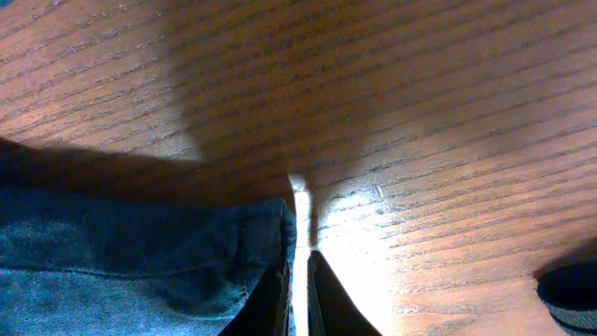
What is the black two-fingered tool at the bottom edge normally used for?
Gripping and picking up objects
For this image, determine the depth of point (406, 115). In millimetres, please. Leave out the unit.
76
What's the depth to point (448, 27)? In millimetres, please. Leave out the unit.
66
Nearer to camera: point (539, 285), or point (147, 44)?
point (147, 44)
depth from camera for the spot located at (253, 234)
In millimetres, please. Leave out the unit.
90
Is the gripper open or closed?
The gripper is slightly open.
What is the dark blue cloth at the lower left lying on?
A brown wooden surface
